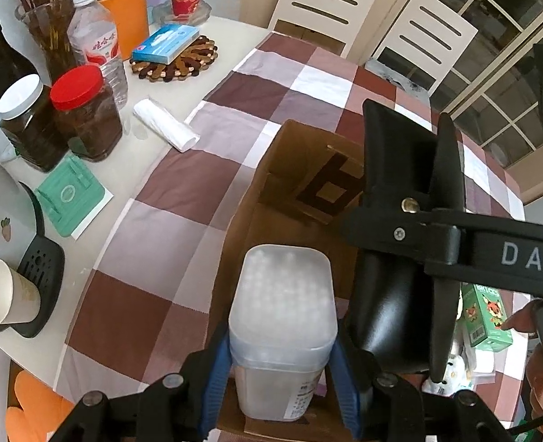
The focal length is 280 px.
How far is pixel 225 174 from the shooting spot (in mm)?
324

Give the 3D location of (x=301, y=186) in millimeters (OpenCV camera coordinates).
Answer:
(29, -34, 271)

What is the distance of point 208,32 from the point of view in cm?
43.0

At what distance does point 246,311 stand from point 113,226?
0.765ft

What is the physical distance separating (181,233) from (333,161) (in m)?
0.169

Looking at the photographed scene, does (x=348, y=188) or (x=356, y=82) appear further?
(x=356, y=82)

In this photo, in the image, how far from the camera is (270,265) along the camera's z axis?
0.422 ft

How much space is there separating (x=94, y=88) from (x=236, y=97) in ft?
0.689

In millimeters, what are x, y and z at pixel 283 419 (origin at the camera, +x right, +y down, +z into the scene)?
(6, 109, 125)

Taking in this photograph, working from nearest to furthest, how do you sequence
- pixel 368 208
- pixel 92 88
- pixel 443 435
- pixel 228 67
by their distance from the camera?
pixel 443 435
pixel 368 208
pixel 92 88
pixel 228 67

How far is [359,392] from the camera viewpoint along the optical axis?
68mm

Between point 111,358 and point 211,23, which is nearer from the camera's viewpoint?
point 111,358

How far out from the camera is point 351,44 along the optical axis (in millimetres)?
854

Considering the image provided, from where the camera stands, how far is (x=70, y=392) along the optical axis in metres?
0.190

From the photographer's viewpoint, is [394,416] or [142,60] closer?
[394,416]

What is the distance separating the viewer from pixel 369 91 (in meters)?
0.466

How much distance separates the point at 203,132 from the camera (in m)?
0.342

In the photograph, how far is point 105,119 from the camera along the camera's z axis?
25.2 cm

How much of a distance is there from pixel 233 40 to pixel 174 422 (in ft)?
1.787

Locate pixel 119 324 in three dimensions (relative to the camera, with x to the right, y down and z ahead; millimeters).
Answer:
(-154, 99, 234)

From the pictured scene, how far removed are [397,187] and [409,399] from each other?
0.107m

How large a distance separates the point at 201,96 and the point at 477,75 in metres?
1.312

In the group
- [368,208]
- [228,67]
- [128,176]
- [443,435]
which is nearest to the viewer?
[443,435]
